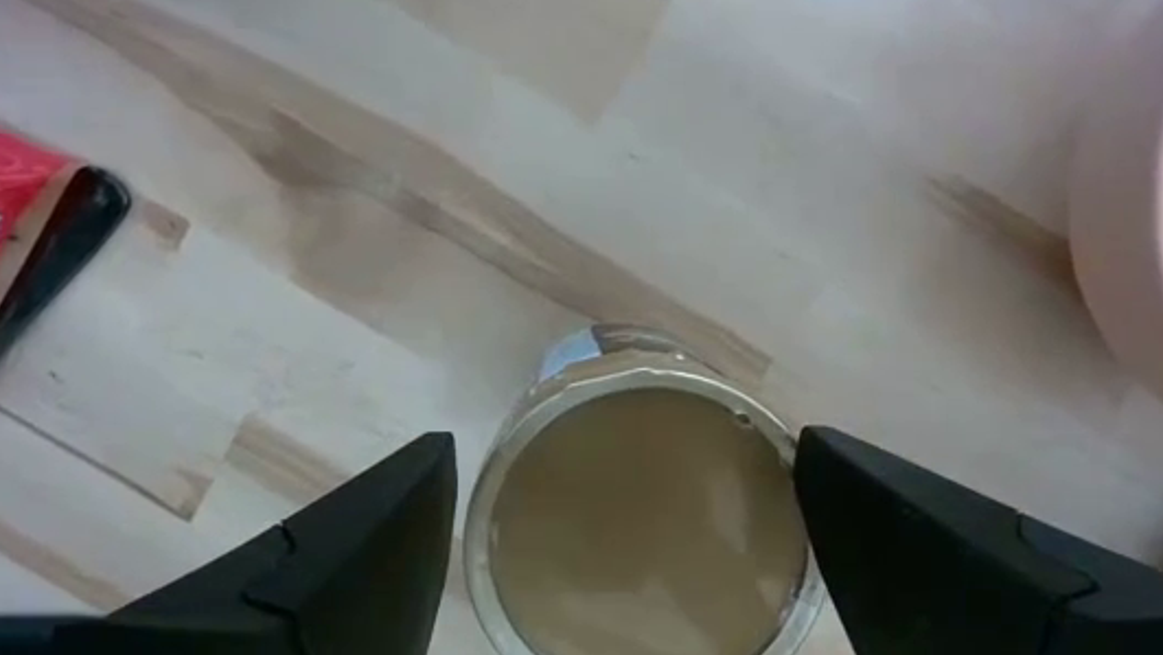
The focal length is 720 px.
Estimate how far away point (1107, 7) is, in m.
0.202
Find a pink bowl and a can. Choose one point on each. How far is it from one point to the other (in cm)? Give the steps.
Pink bowl: pixel (1161, 239), depth ≈ 13.8 cm
Can: pixel (647, 585), depth ≈ 11.5 cm
Gap in the image plane ≈ 11.9 cm
Depth gap = 13.8 - 11.5 = 2.3 cm
Straight-line distance = √(gap in the image plane² + depth gap²) = √(11.9² + 2.3²) = 12.1 cm
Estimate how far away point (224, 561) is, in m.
0.066
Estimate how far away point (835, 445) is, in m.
0.106
